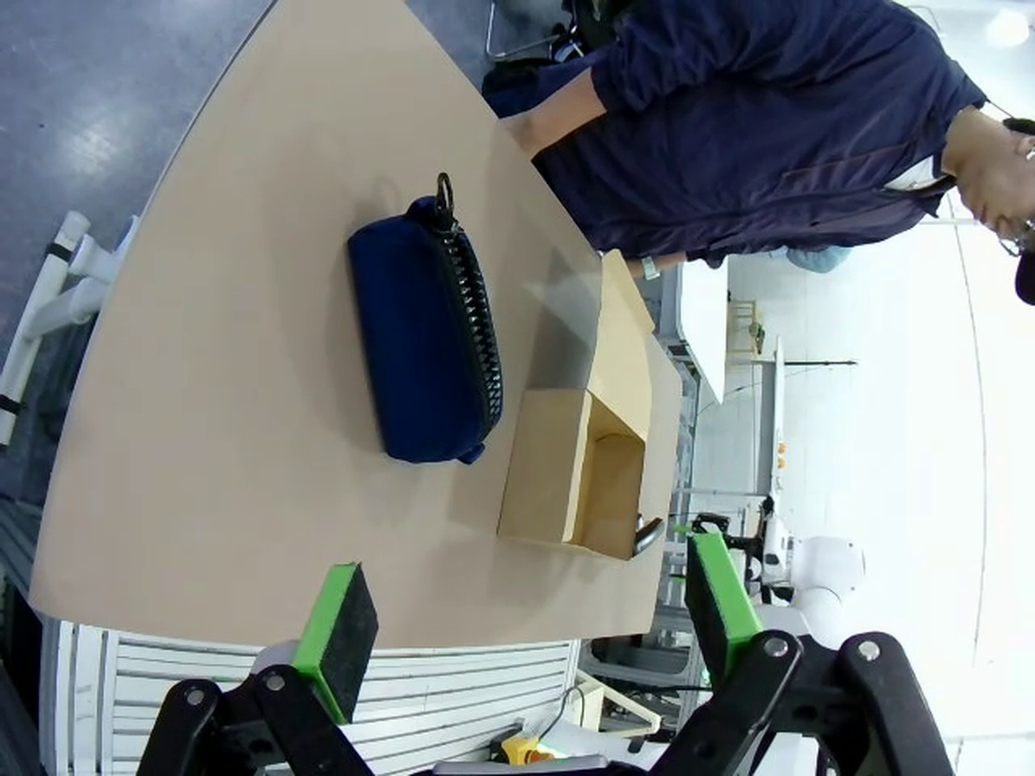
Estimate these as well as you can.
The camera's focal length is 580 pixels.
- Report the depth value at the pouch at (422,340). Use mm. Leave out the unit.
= 461
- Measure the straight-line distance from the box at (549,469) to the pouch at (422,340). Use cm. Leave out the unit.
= 26.5
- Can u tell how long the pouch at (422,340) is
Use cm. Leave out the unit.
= 20.5
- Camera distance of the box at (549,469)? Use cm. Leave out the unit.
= 66.5
